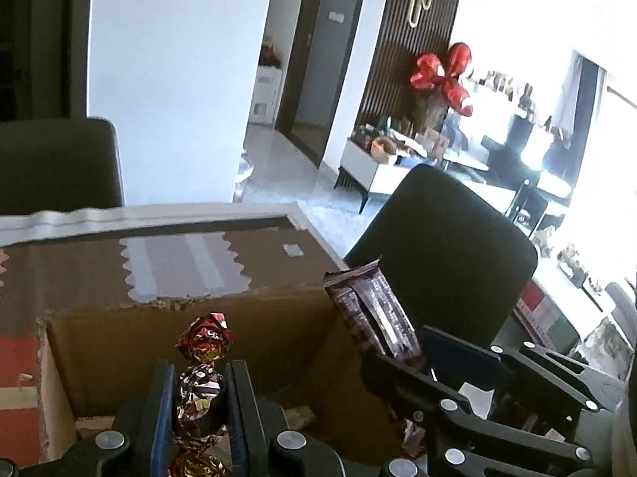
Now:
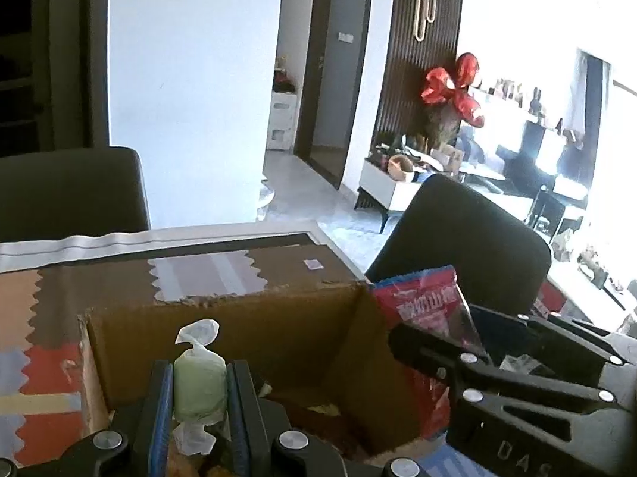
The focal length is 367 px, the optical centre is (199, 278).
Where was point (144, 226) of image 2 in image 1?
[118, 202]
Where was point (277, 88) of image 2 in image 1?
[262, 63]
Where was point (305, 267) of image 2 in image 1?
[284, 253]
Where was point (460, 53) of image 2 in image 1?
[453, 42]
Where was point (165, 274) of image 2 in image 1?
[137, 256]
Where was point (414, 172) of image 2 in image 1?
[397, 155]
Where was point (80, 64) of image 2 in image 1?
[61, 31]
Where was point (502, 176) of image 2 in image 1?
[485, 166]
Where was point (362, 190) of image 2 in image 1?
[343, 169]
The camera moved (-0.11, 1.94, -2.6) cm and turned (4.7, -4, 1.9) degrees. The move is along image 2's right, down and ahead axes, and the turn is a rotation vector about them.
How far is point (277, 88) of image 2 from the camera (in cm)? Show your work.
Match in image 1: (262, 63)
Lens distortion: too large to triangulate
Estimated depth ≈ 317.5 cm
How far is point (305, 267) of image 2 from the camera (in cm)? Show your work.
Match in image 1: (284, 253)
Lens distortion: small
Without the rotation = (284, 253) rotated by (-4.7, 4, -1.9) degrees = (311, 280)
Shift in y = 280 - 267 = 13 px
Pixels from centre = 280 - 278 = 2 px
Depth = (focal length · move down - pixels from centre · move ahead) / shift = (367 · 1.94 - 2 · (-2.6)) / 13 = (711.98 - (-5.2)) / 13 = 717.18 / 13 = 55.2 cm
